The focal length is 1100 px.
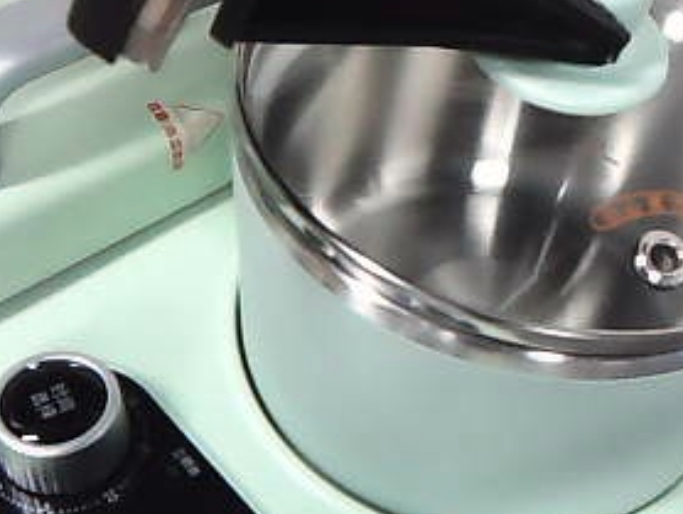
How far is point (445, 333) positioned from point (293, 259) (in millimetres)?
39

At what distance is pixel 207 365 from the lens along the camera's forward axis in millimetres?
325

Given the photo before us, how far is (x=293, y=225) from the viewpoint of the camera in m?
0.243

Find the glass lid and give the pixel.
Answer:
[556,156]

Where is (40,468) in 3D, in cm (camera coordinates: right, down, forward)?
(-7.5, 5.3, 28.4)

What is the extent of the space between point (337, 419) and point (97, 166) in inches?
4.37

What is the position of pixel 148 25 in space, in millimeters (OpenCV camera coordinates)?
(-36, -44, 218)

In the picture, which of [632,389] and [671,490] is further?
[671,490]

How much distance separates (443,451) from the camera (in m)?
0.263

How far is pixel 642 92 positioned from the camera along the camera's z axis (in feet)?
0.815

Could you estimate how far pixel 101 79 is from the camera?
1.122 feet

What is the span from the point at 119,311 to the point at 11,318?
0.030 m

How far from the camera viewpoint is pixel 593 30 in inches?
9.17

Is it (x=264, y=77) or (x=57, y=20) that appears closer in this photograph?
(x=264, y=77)

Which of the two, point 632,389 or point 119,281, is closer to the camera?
point 632,389

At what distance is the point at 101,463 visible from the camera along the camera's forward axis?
0.291 meters

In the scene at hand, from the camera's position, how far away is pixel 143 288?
1.119 feet

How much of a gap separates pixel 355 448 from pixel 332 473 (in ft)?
0.062
